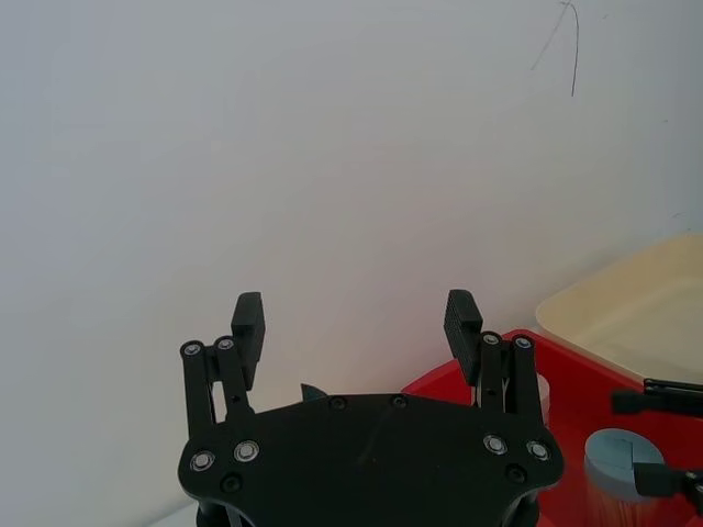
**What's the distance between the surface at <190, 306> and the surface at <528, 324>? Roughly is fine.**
I get 475 millimeters.

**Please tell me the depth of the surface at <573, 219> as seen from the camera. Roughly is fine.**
Roughly 627 millimeters.

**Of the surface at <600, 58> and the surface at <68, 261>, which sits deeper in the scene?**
Probably the surface at <600, 58>.

